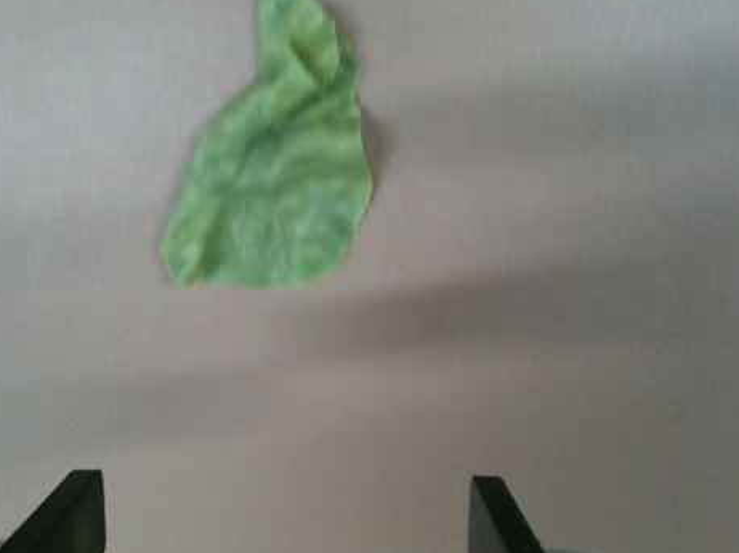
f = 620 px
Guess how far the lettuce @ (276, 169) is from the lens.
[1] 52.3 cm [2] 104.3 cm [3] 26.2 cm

3

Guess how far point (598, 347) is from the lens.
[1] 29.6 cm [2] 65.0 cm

1

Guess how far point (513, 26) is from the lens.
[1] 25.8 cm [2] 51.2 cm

1

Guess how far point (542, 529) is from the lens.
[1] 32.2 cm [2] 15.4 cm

1

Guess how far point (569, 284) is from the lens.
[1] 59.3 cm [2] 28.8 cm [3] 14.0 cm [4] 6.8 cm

2

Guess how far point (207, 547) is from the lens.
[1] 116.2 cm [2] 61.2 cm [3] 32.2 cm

3

